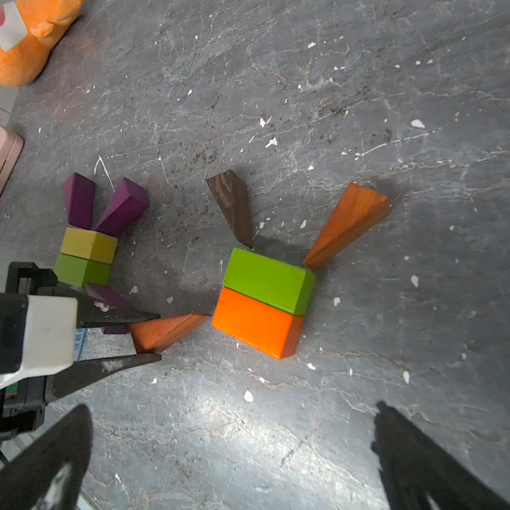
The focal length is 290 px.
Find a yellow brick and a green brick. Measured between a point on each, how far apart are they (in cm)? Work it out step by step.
Yellow brick: pixel (89, 244), depth ≈ 30.9 cm
Green brick: pixel (81, 269), depth ≈ 30.8 cm
Offset across the image ≈ 2.6 cm
Depth offset = 30.9 − 30.8 = 0.1 cm
Distance = √(offset across the image² + depth offset²) = √(2.6² + 0.1²) = 2.6 cm
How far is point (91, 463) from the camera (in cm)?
28.7
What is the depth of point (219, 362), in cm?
24.0
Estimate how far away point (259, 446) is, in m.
0.21
